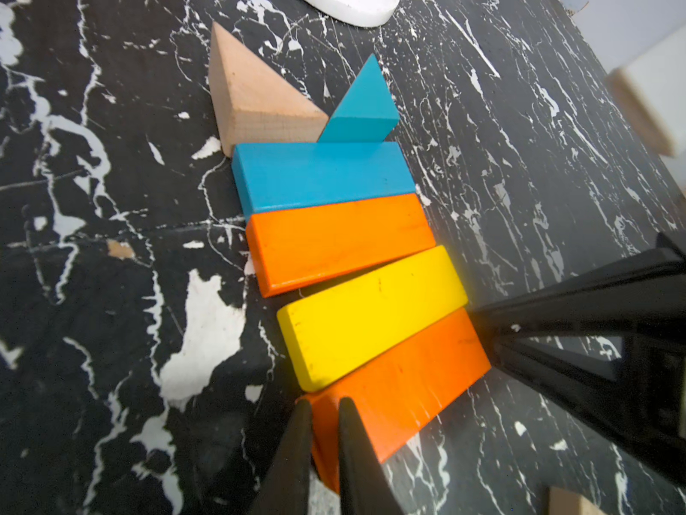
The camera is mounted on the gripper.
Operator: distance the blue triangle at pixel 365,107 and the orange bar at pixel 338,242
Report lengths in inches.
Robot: 2.4 inches
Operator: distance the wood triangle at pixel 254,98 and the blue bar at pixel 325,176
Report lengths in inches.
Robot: 1.6 inches
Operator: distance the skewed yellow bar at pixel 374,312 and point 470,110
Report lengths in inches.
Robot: 8.0 inches
